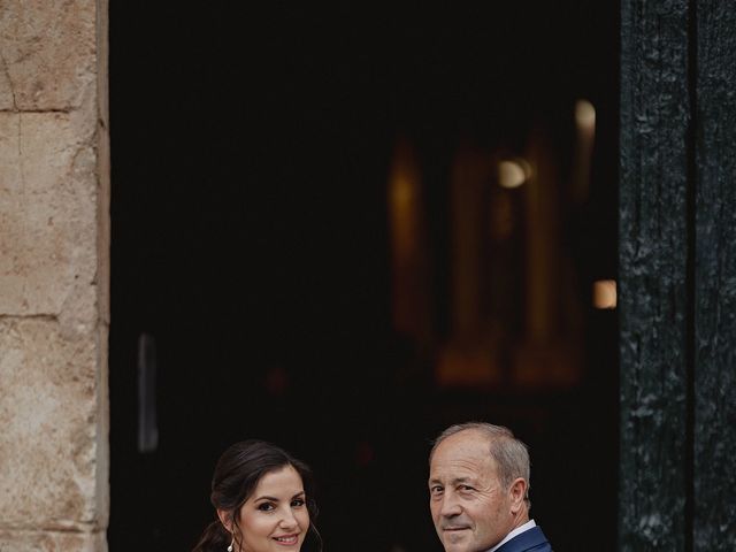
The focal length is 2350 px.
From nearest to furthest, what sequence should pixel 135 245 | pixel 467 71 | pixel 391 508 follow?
pixel 135 245 → pixel 391 508 → pixel 467 71

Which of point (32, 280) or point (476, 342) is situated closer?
point (32, 280)

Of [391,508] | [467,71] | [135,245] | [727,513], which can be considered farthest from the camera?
[467,71]

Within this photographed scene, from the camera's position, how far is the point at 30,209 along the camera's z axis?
18.9ft

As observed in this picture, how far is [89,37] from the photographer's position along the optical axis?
19.0 ft

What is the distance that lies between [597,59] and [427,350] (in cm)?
905

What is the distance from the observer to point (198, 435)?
35.2 ft

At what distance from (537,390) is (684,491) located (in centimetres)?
966

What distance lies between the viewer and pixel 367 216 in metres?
15.3

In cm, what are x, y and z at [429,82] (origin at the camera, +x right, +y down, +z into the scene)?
(40, -126, 1532)

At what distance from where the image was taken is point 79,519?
5642mm

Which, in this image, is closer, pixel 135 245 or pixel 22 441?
pixel 22 441

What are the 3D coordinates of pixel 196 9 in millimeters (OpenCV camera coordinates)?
(-787, -1219, 10755)

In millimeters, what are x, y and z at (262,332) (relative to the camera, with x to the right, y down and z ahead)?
(-590, 319, 13170)

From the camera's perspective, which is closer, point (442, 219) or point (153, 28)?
point (153, 28)

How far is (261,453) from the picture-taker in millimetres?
6248

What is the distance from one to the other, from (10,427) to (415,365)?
9.31m

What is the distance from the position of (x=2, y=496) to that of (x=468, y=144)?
418 inches

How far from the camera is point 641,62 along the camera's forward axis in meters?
5.55

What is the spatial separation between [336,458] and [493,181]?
135 inches

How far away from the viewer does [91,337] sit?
567cm

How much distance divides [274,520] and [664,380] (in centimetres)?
120

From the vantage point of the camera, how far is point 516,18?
44.9 feet
